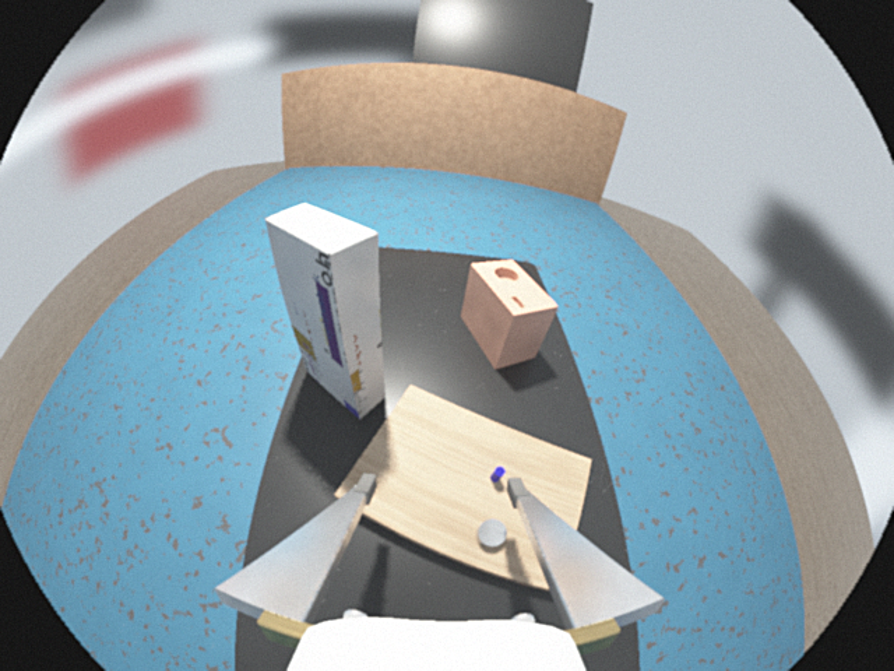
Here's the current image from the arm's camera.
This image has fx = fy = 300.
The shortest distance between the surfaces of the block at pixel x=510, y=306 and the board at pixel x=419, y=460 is 6.4 cm.
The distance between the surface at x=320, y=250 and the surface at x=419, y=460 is 14.5 cm.
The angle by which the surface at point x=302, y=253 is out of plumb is 0 degrees.
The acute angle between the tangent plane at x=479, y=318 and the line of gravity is 0 degrees.
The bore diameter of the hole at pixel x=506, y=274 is 2.4 cm.
